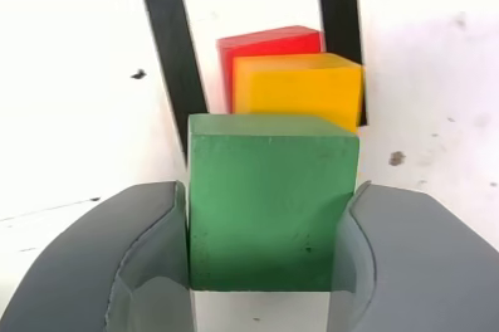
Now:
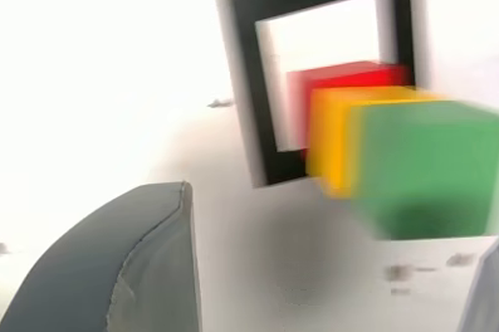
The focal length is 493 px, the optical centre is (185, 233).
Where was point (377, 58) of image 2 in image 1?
[316, 23]
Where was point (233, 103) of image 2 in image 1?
[158, 73]
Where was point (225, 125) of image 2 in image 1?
[153, 98]
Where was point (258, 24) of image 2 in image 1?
out of view
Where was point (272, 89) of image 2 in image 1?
[201, 58]
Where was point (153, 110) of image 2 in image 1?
[70, 81]
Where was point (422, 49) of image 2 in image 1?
[366, 13]
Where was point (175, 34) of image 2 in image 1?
out of view
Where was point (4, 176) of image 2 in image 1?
out of view
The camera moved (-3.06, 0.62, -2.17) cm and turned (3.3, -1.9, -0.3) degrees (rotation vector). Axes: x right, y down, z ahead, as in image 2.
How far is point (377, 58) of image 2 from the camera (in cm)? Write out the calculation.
Match in image 1: (316, 23)
Lens distortion: small
Corrected for the turn = (316, 23) rotated by (-3.3, 1.9, 0.3) degrees = (332, 55)
Shift in x = 332 − 377 = -45 px
Pixels from centre = 332 − 185 = 147 px
Depth = (focal length × move right − pixels from centre × move ahead) ÷ shift = (493 × (-3.06) − 147 × (-2.17)) ÷ (-45) = (-1508.58 − (-318.99)) ÷ (-45) = -1189.59 ÷ (-45) = 26.4 cm
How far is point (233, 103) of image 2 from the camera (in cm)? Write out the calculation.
Match in image 1: (158, 73)
Lens distortion: small
Corrected for the turn = (158, 73) rotated by (-3.3, 1.9, 0.3) degrees = (175, 104)
Shift in x = 175 − 233 = -58 px
Pixels from centre = 175 − 185 = -10 px
Depth = (focal length × move right − pixels from centre × move ahead) ÷ shift = (493 × (-3.06) − (-10) × (-2.17)) ÷ (-58) = (-1508.58 − 21.7) ÷ (-58) = -1530.28 ÷ (-58) = 26.4 cm
